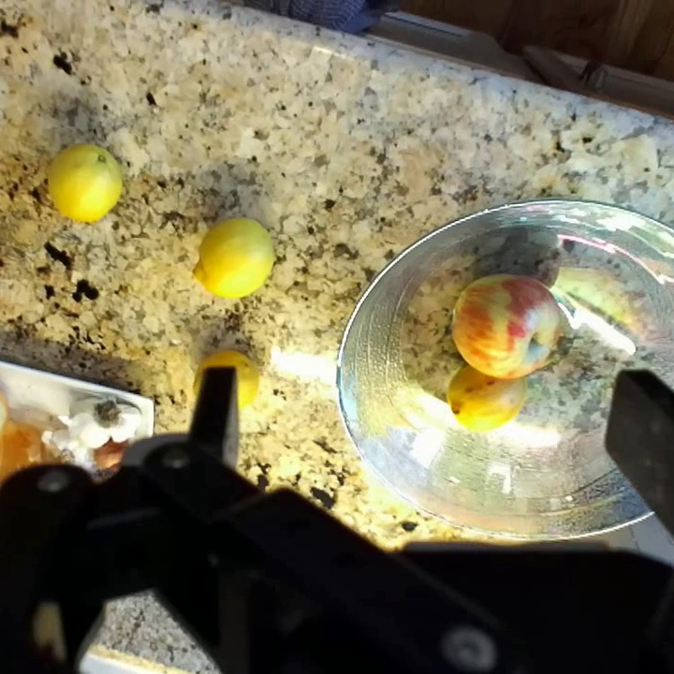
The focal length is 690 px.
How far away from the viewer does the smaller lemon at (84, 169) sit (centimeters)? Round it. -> 55 centimeters
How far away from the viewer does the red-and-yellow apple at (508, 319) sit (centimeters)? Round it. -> 51 centimeters
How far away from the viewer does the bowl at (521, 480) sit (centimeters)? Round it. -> 61 centimeters
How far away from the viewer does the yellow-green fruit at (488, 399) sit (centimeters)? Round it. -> 56 centimeters
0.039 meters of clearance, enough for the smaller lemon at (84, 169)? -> Nope
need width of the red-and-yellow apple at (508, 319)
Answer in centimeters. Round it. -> 8 centimeters
